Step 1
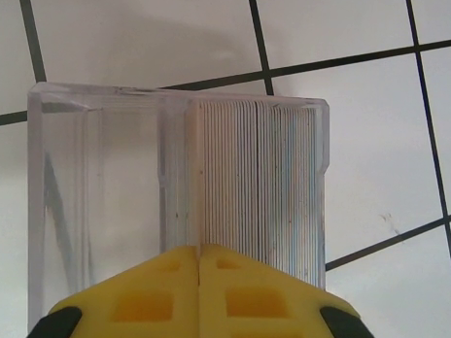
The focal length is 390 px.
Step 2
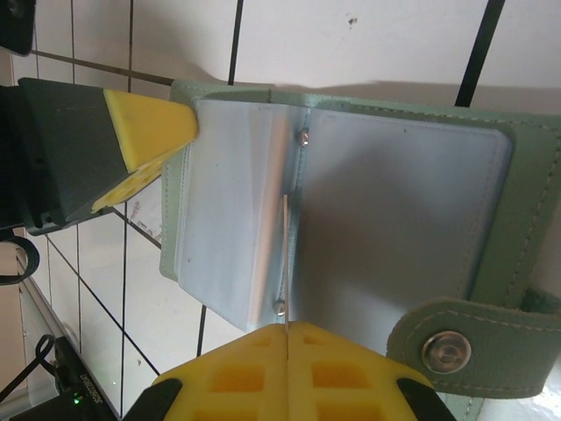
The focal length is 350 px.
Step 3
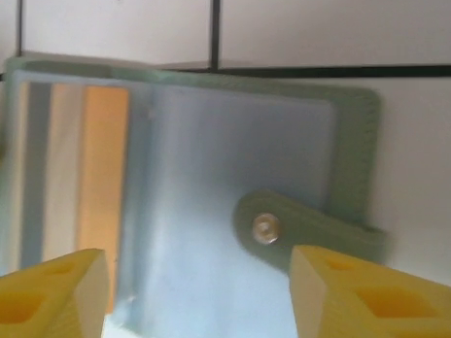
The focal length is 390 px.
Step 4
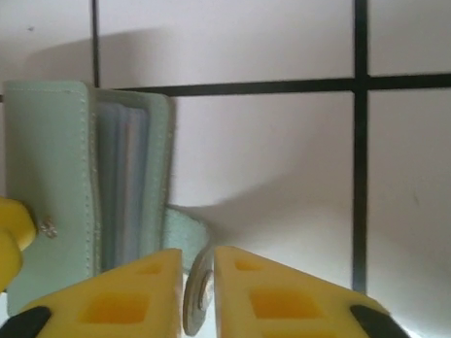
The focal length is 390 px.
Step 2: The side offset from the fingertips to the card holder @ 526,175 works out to 56mm right.
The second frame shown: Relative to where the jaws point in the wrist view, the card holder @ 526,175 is 44mm up.
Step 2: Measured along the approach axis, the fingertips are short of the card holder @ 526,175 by 9mm.
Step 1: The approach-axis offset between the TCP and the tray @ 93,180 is 60mm.
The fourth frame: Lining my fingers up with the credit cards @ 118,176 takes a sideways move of 28mm left.
